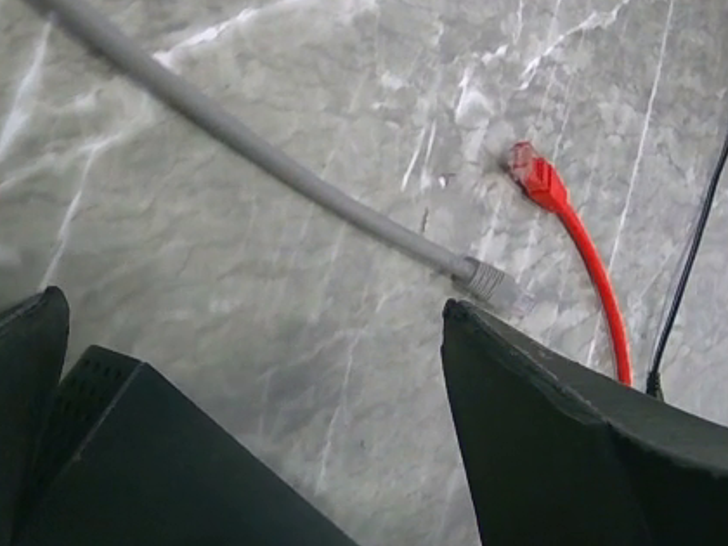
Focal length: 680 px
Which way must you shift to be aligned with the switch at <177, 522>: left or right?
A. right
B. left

B. left

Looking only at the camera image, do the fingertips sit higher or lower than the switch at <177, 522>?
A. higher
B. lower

A. higher

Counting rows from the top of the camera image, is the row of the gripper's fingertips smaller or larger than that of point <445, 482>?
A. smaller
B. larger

A. smaller

